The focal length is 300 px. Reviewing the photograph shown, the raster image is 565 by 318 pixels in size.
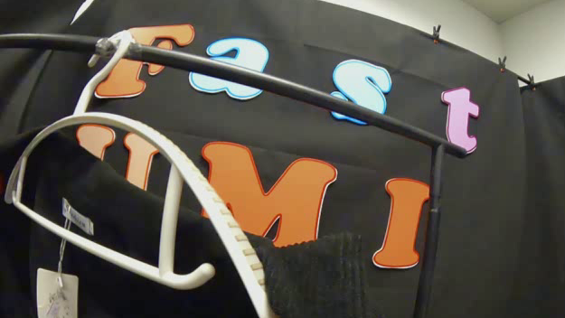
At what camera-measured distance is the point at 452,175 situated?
0.843 m

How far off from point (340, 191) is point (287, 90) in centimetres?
61.4

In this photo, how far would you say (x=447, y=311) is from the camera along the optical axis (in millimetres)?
737

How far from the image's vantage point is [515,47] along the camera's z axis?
5.075ft

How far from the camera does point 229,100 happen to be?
0.857m

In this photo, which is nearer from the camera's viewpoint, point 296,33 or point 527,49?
point 296,33

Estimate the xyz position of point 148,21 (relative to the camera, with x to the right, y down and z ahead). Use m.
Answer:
(-0.524, -0.571, 0.872)

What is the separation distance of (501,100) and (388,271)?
92.2 centimetres

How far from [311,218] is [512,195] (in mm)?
797

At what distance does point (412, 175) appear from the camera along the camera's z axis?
873 millimetres

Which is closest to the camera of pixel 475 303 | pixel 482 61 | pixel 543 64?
pixel 475 303

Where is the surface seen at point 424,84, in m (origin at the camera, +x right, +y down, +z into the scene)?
(0.485, -0.313, 0.905)

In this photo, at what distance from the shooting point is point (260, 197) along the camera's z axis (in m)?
0.824

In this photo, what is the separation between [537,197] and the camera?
79.7cm

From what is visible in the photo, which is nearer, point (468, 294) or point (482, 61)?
point (468, 294)

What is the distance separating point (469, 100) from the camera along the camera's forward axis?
2.991 ft

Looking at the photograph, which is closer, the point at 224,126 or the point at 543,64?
the point at 224,126

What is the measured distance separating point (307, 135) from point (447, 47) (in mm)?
753

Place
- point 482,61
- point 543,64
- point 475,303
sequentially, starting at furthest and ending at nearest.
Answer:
1. point 543,64
2. point 482,61
3. point 475,303

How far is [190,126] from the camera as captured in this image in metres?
0.830

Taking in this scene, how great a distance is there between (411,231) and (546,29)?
6.801ft

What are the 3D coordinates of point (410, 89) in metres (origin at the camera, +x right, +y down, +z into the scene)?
(0.424, -0.278, 0.892)

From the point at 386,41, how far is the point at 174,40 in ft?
2.458
